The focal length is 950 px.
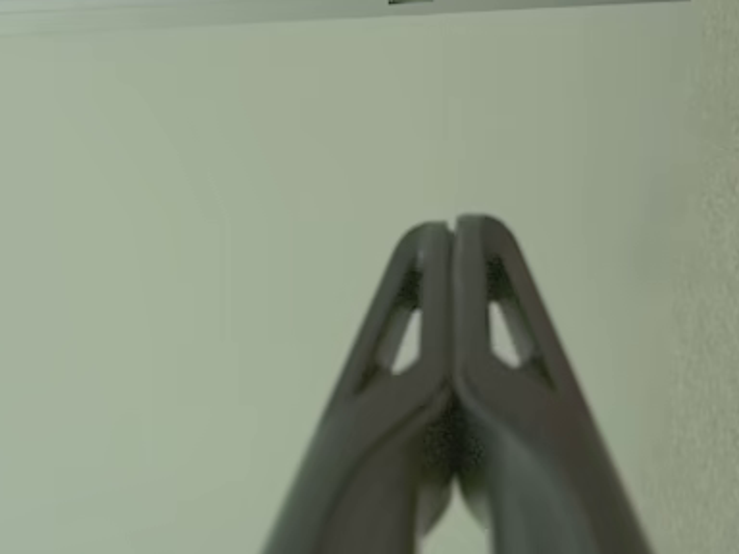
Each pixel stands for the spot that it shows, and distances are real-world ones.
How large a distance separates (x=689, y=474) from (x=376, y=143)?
17.77 inches

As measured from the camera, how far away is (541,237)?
2.820 feet

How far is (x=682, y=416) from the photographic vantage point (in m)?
0.433

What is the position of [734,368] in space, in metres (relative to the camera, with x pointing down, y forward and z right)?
(0.035, 0.355, 0.138)

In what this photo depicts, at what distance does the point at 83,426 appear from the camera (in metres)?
1.017

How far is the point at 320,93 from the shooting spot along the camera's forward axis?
2.544 ft

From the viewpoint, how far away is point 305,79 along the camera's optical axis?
0.767 metres

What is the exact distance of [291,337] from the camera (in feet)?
3.094

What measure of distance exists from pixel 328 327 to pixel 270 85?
0.871 feet

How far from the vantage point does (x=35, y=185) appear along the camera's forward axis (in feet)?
2.721

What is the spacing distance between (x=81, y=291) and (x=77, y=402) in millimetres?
147

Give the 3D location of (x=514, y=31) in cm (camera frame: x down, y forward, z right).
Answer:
(-19.6, 73.8, 11.8)

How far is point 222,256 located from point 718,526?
57.7 centimetres

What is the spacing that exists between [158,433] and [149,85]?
0.409m

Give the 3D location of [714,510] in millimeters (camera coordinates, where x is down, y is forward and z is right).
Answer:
(95, 391, 142)

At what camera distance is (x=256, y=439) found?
1.032 m

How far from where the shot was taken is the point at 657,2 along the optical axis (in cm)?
72.2
